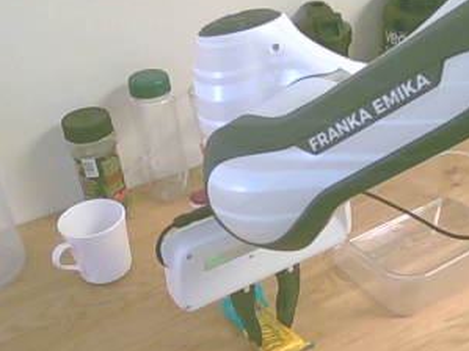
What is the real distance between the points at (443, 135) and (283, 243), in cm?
13.4
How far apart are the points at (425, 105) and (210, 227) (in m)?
0.28
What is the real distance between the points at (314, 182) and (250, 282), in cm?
26.2
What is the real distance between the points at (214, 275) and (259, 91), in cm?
18.5
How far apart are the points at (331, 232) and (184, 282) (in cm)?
16.5
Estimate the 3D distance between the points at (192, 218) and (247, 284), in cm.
10.3
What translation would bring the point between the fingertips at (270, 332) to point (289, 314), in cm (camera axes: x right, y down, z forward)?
2.1, -2.3, -1.6
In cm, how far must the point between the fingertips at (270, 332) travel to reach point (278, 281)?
6.6
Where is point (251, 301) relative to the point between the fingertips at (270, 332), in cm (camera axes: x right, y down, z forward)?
-1.9, -4.1, -5.6
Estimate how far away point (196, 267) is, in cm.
56.2
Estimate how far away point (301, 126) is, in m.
0.36
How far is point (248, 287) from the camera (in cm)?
62.0
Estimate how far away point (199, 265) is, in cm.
56.3
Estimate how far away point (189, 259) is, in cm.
55.2
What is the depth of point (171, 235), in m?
0.55
